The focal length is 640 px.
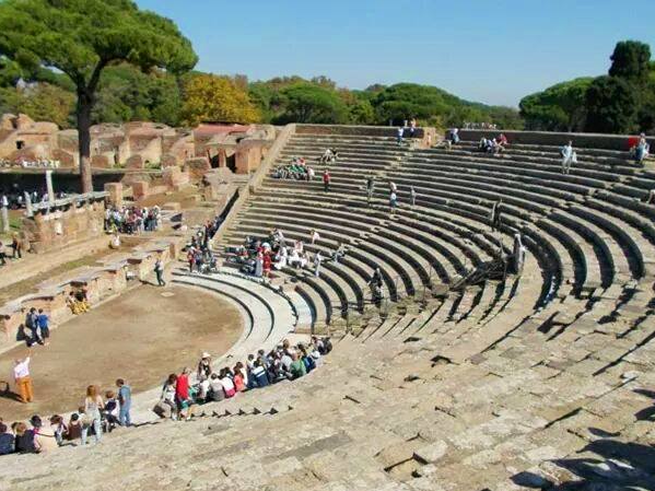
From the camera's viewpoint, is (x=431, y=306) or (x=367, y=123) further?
(x=367, y=123)

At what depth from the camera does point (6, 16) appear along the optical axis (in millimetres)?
26575

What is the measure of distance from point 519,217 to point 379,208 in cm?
610

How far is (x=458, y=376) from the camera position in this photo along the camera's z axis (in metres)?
8.67

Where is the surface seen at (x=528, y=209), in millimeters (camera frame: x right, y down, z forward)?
(5902, -1059, 18797)

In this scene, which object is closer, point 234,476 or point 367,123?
point 234,476

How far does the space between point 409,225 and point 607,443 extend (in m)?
15.3

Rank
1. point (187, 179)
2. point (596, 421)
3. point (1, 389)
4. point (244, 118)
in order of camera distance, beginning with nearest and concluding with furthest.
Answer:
point (596, 421), point (1, 389), point (187, 179), point (244, 118)

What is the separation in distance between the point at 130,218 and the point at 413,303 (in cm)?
1528

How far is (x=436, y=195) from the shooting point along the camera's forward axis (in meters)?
22.8

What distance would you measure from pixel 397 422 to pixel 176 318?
39.1 feet

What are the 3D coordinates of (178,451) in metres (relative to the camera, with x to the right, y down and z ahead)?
(-1.76, 2.44, 7.52)

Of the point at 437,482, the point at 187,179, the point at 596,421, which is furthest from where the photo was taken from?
the point at 187,179

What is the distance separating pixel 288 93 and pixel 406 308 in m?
58.6

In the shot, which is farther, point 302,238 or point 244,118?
point 244,118

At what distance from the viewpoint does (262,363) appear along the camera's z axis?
41.2 ft

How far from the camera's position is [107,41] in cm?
2663

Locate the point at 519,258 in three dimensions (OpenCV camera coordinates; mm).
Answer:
(4320, 294, 14381)

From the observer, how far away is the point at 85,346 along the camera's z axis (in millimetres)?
15869

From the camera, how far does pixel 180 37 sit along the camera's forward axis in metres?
32.0

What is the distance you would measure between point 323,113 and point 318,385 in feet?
204

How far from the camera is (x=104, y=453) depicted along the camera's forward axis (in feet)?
27.2

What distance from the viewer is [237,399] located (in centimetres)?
1111
